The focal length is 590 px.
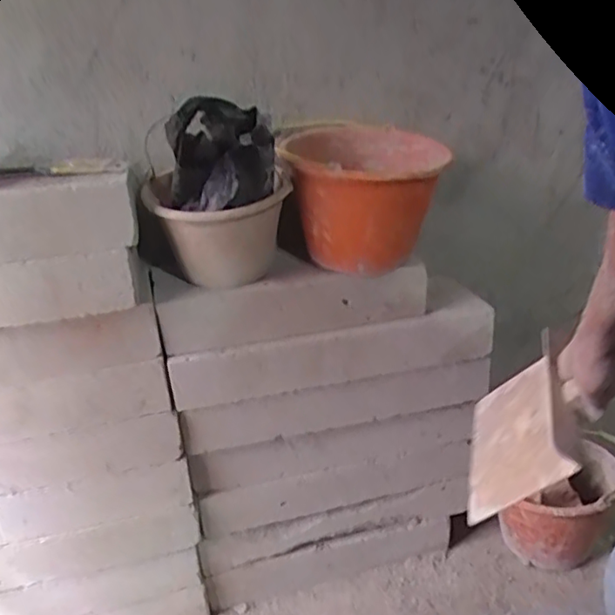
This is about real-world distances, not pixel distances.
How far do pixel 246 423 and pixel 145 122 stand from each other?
22.76 inches

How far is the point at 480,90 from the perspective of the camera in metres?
1.18

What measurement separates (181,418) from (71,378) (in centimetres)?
20.5

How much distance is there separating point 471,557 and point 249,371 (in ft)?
2.33

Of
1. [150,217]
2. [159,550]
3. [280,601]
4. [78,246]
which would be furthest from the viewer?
[280,601]

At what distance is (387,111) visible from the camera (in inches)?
44.86

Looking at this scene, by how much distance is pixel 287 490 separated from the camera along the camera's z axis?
45.59 inches

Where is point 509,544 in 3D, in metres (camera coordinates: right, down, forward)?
(0.455, 0.534, 1.342)

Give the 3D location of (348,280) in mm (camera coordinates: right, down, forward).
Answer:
(71, -47, 1044)

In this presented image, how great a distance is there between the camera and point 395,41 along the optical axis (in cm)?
111.7

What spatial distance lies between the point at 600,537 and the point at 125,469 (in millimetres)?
1011

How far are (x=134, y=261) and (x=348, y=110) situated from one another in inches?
19.61

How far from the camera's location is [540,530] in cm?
122.3

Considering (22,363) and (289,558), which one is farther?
(289,558)

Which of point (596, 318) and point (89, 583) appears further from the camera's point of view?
point (89, 583)

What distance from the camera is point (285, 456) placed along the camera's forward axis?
112.7 cm

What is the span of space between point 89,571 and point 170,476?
0.24m

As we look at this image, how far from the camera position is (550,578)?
1262 mm

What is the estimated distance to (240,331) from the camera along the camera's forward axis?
3.300 ft

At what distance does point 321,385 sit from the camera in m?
1.08

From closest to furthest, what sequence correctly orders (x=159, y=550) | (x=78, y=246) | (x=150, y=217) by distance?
(x=78, y=246), (x=150, y=217), (x=159, y=550)

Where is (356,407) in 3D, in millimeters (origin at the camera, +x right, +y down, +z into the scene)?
(93, 188, 1122)

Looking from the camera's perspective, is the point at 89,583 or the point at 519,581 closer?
the point at 89,583
